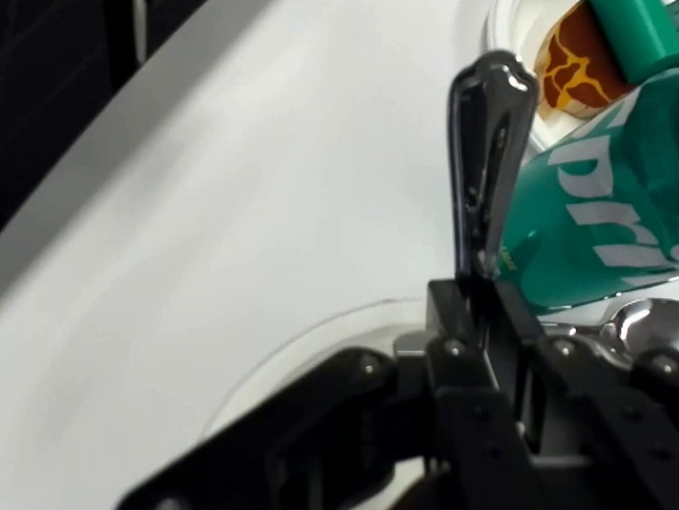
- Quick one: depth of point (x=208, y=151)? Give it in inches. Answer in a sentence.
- Point (x=208, y=151) sits about 10.3 inches away.
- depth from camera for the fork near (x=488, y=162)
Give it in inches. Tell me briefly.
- Approximately 6.1 inches.
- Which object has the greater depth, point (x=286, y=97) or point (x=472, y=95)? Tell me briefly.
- Looks like point (x=286, y=97).
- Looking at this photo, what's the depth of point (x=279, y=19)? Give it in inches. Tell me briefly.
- Around 11.4 inches.
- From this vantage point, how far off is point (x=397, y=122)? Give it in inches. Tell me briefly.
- Close to 11.6 inches.
